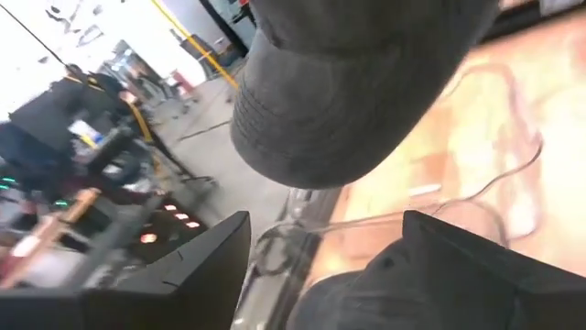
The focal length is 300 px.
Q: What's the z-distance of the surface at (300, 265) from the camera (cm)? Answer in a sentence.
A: The surface at (300, 265) appears at a camera distance of 40.9 cm.
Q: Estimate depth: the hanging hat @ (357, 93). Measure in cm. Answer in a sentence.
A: The range from the camera to the hanging hat @ (357, 93) is 14.0 cm.
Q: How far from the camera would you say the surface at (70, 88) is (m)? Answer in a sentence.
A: The distance from the camera to the surface at (70, 88) is 2.089 m.
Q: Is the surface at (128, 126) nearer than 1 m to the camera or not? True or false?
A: false
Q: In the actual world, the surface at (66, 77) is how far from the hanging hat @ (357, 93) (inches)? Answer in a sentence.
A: The 3D distance between the surface at (66, 77) and the hanging hat @ (357, 93) comes to 103.5 in.
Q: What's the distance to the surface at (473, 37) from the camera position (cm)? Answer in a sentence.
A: The distance between the lens and the surface at (473, 37) is 12.4 cm.
